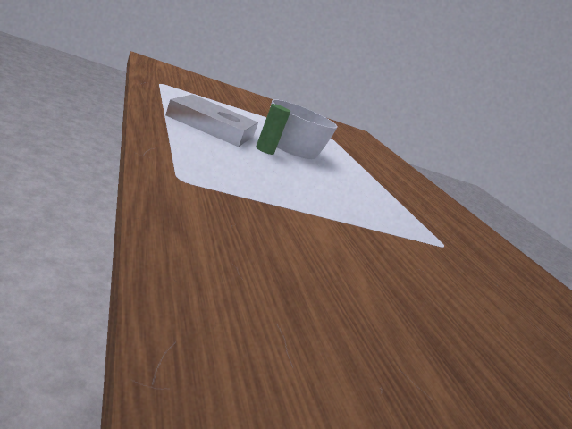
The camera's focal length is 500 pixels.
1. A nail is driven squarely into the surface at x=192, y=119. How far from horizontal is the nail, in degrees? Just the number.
0
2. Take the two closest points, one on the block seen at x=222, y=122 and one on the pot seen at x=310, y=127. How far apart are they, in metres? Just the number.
0.02
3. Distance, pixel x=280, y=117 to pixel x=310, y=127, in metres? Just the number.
0.06
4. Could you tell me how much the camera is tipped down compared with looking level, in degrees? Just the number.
20
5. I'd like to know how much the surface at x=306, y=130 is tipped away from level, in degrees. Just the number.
81
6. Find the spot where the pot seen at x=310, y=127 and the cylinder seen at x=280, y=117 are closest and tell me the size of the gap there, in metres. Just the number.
0.02
